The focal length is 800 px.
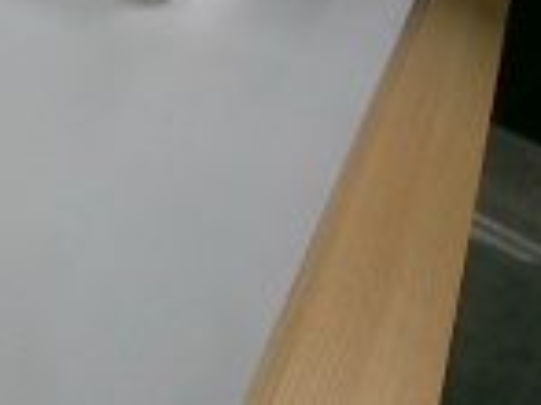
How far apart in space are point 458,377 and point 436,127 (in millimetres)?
109

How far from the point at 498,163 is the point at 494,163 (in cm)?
1.2

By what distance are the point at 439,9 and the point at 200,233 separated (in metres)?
0.274

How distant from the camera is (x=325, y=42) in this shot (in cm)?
34.7

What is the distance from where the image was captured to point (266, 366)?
23.3cm

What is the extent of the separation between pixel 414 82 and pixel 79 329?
242 mm

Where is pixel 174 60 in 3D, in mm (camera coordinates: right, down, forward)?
(-36, -52, 294)

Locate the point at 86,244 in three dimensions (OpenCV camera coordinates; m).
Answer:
(-0.050, 0.012, 0.213)

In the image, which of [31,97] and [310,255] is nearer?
[31,97]

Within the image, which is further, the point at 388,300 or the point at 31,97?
the point at 388,300

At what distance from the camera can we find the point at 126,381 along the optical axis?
0.614ft

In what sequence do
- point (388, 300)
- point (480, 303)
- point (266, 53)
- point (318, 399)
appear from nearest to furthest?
point (318, 399) < point (388, 300) < point (266, 53) < point (480, 303)

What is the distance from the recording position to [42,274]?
7.85 inches

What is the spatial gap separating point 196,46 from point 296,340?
0.124 meters

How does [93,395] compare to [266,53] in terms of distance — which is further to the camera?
[266,53]

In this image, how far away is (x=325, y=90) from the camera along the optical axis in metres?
0.320

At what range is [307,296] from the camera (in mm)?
261

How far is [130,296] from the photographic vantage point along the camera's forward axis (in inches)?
8.12

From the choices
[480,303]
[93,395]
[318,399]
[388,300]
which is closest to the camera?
[93,395]

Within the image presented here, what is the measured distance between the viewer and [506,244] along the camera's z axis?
4.656ft

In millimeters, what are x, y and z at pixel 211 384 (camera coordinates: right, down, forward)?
(-15, 45, 197)

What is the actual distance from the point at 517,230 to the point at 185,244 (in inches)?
51.83

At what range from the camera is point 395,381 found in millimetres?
250
